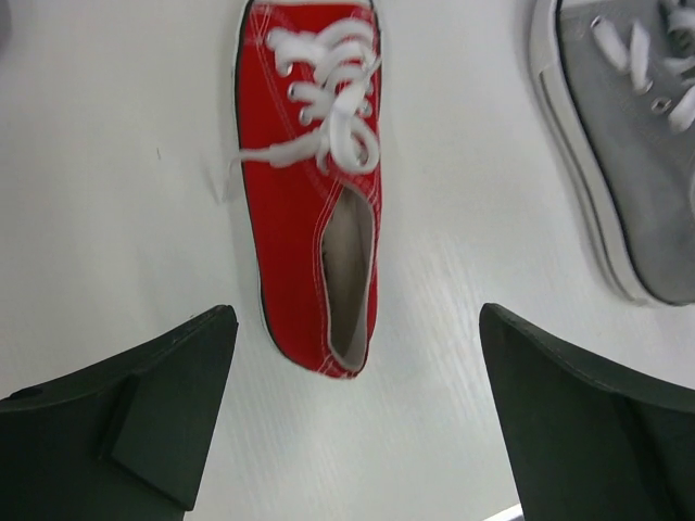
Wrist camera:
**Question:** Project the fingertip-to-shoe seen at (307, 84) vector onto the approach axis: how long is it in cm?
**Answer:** 13.5

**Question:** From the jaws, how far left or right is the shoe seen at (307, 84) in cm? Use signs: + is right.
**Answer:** -2.6

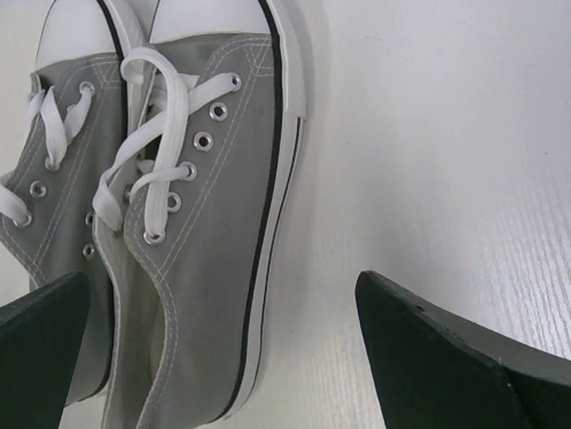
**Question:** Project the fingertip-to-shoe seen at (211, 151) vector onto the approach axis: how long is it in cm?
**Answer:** 7.7

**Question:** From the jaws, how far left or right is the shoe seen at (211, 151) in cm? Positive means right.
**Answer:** -0.6

